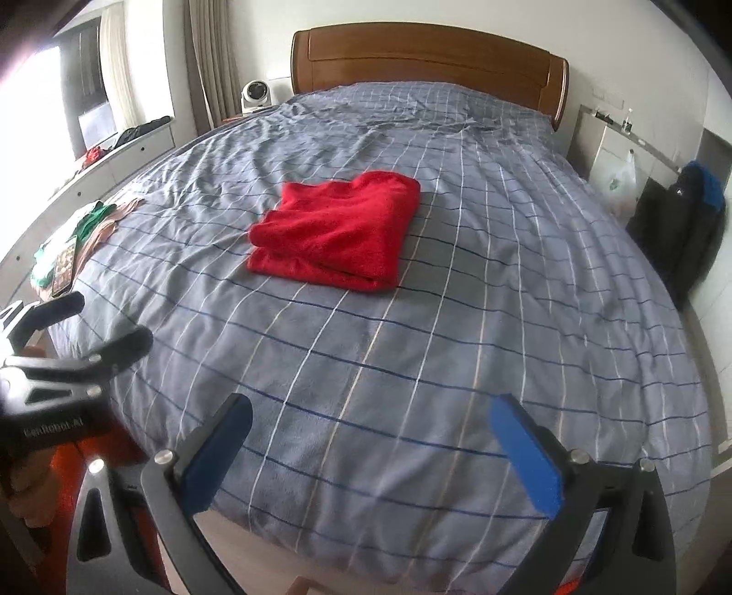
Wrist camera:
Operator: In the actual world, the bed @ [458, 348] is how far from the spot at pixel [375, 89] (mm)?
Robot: 1561 mm
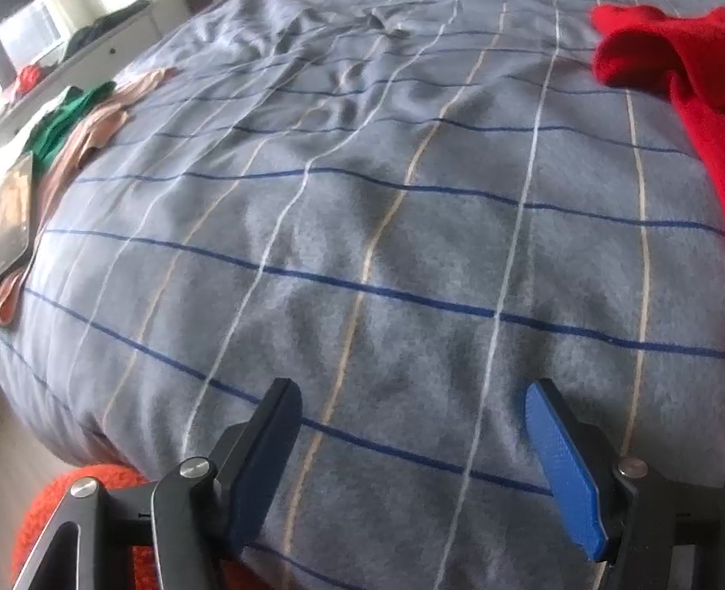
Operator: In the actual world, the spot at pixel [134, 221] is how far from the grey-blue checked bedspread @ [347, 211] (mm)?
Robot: 137 mm
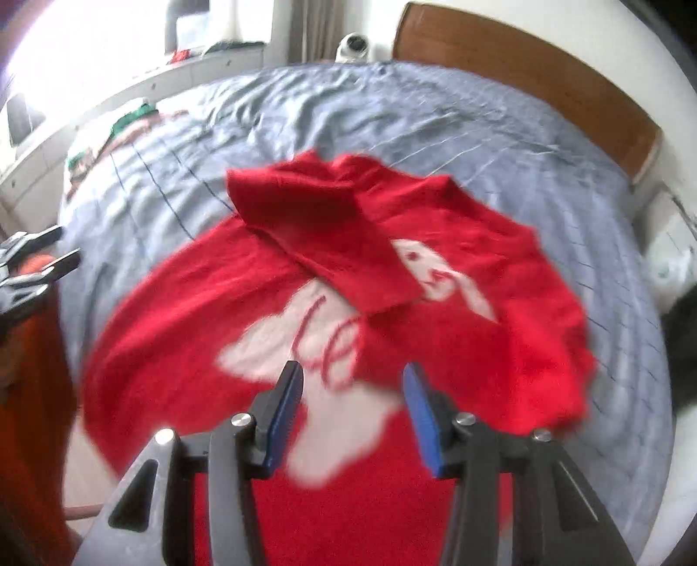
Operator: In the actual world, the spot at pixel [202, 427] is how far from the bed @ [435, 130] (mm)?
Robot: 624 mm
